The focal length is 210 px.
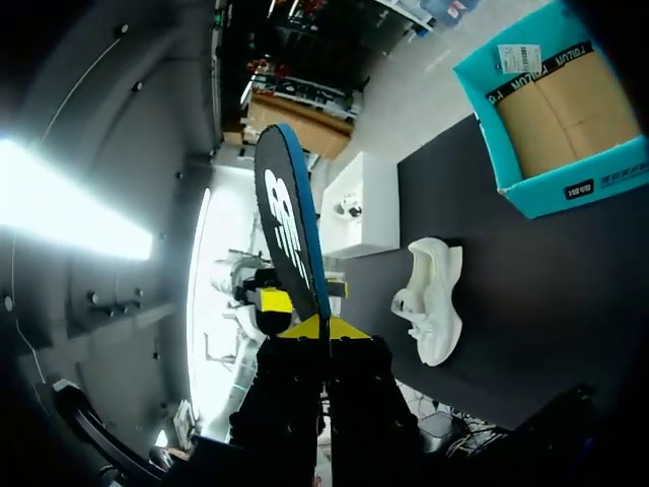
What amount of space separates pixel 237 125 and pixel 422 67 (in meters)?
3.978

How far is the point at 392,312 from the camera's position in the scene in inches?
23.96

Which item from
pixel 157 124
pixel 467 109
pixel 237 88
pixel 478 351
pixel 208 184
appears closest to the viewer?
pixel 478 351

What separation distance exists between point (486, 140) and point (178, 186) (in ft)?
18.027

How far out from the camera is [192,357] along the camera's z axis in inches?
142.10

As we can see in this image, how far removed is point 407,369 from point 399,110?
2468 millimetres

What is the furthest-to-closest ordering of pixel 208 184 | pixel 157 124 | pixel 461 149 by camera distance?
pixel 208 184 > pixel 157 124 > pixel 461 149

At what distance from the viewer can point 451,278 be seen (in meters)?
0.408

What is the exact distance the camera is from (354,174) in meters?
0.762

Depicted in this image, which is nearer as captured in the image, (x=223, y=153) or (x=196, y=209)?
(x=196, y=209)

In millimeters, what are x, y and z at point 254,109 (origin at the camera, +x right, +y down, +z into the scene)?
(-1162, -2093, 2865)

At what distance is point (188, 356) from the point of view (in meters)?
3.602

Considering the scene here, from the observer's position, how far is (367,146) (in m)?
2.673

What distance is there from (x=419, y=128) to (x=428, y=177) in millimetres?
1559

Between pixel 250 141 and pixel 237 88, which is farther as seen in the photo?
pixel 250 141

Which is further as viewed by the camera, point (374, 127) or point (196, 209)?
point (196, 209)

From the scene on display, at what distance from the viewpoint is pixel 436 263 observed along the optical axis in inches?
15.43

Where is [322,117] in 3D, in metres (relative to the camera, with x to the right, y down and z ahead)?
(-0.054, -1.968, 3.077)

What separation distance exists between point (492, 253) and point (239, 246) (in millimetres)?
4817

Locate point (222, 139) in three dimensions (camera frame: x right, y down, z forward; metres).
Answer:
(-2.566, -2.467, 4.472)

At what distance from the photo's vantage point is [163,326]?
3527mm

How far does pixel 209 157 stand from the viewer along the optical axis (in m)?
4.510

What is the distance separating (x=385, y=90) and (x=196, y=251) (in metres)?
4.704
